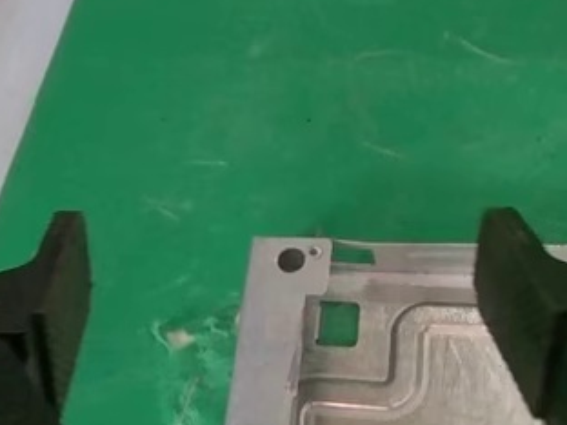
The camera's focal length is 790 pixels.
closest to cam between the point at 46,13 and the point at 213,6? point at 213,6
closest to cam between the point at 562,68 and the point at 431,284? point at 431,284
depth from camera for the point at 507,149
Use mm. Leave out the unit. 274
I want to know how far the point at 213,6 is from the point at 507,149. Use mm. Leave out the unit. 138
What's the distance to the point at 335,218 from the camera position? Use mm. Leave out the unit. 271
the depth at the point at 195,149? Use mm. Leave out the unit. 297
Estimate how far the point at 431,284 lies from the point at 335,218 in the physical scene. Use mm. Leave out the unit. 42
